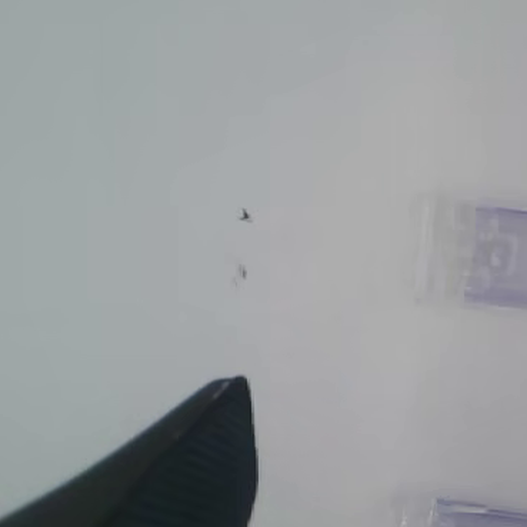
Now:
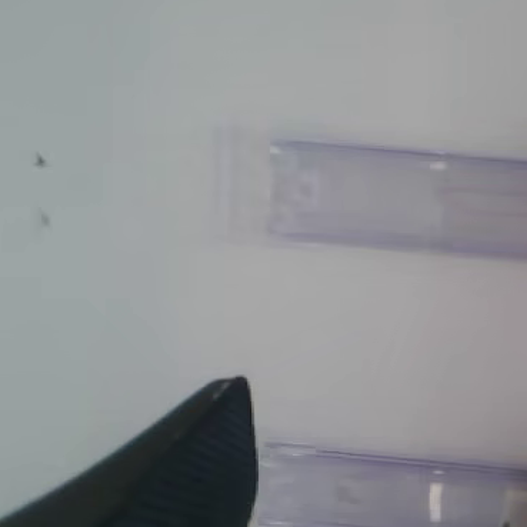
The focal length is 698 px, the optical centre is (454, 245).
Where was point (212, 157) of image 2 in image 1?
[417, 223]
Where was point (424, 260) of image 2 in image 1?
out of view
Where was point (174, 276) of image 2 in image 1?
[367, 333]
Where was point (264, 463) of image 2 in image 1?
[433, 520]
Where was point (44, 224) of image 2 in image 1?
[248, 280]
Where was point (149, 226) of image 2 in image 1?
[349, 285]
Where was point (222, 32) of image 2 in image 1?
[442, 107]
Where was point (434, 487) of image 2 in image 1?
out of view
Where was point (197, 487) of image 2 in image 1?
on the gripper
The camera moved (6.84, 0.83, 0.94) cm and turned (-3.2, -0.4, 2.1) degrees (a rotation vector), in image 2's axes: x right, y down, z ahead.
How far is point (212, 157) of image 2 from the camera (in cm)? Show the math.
Match in image 1: (417, 223)
Lens distortion: small
Without the rotation = (417, 223) rotated by (3.2, 0.4, -2.1) degrees = (420, 185)
Shift in x = 420 − 212 = 208 px
Pixels from centre = 420 − 454 = -34 px
Depth = (focal length × move right − pixels from centre × move ahead) ÷ shift = (698 × 6.84 − (-34) × 0.94) ÷ 208 = (4774.32 − (-31.96)) ÷ 208 = 4806.28 ÷ 208 = 23.1 cm
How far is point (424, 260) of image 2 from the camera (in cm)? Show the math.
Match in image 1: out of view, so can't triangulate
Depth by eye ≈ 23.9 cm
